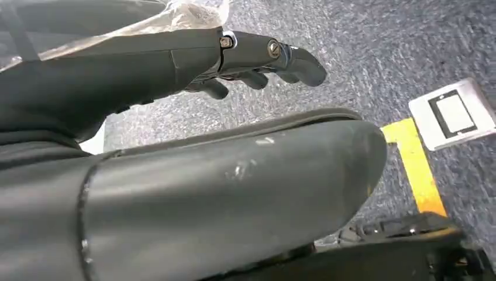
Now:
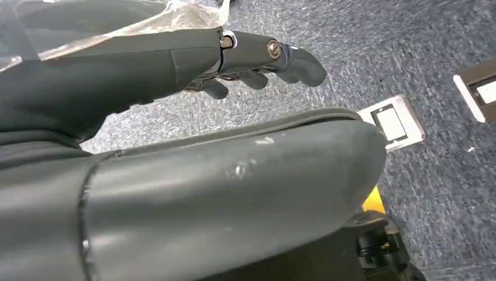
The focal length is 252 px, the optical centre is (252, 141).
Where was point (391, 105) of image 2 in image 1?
[455, 91]
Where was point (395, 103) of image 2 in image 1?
[460, 88]
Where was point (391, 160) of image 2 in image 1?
[455, 155]
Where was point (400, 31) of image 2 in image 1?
[469, 3]
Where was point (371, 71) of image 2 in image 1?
[429, 53]
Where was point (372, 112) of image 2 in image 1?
[430, 100]
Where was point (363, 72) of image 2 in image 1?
[419, 55]
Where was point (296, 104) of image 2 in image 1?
[339, 94]
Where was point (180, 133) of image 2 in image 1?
[219, 126]
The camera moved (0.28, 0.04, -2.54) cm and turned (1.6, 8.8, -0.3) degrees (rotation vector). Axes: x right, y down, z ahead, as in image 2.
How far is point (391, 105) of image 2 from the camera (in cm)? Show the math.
Same point in image 1: (455, 91)
Lens distortion: small
Corrected for the turn = (455, 91) rotated by (-1.6, -8.8, 0.3) degrees = (397, 104)
Disparity in x = 397 - 391 = 6 px, too small to triangulate
Depth by eye: about 62.4 cm
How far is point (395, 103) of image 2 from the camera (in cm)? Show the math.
Same point in image 1: (460, 88)
Lens distortion: small
Corrected for the turn = (460, 88) rotated by (-1.6, -8.8, 0.3) degrees = (401, 101)
Disparity in x = 401 - 395 = 6 px, too small to triangulate
Depth by eye: about 62.2 cm
